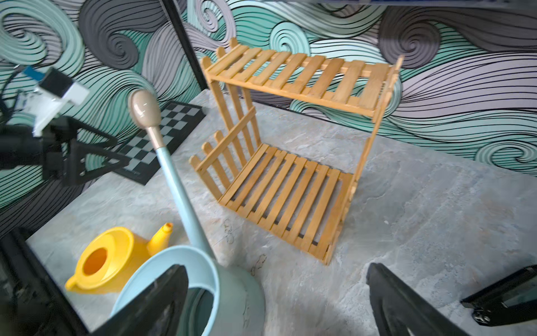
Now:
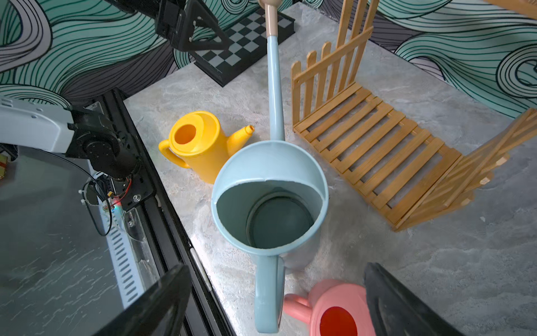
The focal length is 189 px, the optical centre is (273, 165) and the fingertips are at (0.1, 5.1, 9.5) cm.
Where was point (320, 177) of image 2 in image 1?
[213, 275]
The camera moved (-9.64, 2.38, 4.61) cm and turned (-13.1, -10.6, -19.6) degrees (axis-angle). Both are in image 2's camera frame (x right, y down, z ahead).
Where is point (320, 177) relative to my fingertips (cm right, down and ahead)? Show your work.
Same point in image 1: (213, 275)
Lens distortion: small
With the camera's turn undone = (213, 275) rotated by (13.1, 10.6, 19.6) degrees = (231, 203)
Shift in x = 231 - 320 = -89 px
Pixels from centre = 231 - 273 = -42 px
Depth = (focal length · move right - pixels from centre · move ahead) / shift = (189 · (-9.64) - (-42) · 4.61) / (-89) = (-1821.96 - (-193.62)) / (-89) = -1628.34 / (-89) = 18.3 cm
Right of the camera ≈ 4.6 cm
Down from the camera ≈ 1.0 cm
Offset = (right, down, depth) - fingertips = (4.6, 1.0, 18.3) - (0.1, 5.1, 9.5) = (4.5, -4.1, 8.8) cm
Between the fingers? no
